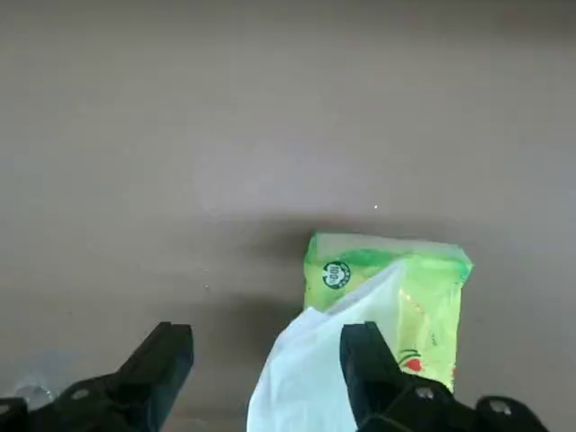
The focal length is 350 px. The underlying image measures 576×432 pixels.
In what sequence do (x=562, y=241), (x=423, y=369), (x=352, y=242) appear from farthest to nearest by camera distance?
(x=562, y=241) > (x=352, y=242) > (x=423, y=369)

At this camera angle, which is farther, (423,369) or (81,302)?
(81,302)

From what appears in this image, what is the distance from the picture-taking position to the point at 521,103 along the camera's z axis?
25.0 centimetres

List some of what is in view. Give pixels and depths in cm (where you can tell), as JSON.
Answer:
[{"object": "white tissue", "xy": [315, 369]}, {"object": "yellow-green tissue pack", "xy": [436, 306], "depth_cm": 18.9}]

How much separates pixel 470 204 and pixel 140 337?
0.857 ft

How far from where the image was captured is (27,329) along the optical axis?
25.9cm

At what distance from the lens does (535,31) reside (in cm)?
24.9

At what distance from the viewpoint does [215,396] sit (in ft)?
0.841

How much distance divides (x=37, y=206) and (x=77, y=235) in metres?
0.038

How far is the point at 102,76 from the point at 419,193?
9.82 inches

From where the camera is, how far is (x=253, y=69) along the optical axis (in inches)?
9.97

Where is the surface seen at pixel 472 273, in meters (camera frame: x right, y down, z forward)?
(0.132, 0.039, 0.252)

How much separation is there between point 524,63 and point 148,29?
0.902 ft

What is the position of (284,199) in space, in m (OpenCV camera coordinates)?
(-0.004, -0.015, 0.254)

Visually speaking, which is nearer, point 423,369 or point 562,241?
point 423,369

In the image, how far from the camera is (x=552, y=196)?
250mm

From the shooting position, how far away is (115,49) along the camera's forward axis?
25.5cm

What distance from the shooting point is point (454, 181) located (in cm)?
25.1
